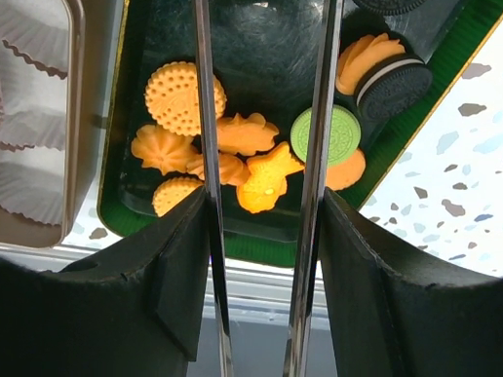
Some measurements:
Is a leftward sweep from the image centre the one that risks meeting the green round at column 345, row 126?
A) no
B) yes
A) no
Would the green round at column 345, row 126 be right of centre in a horizontally flipped copy of this image?
A) yes
B) no
B) no
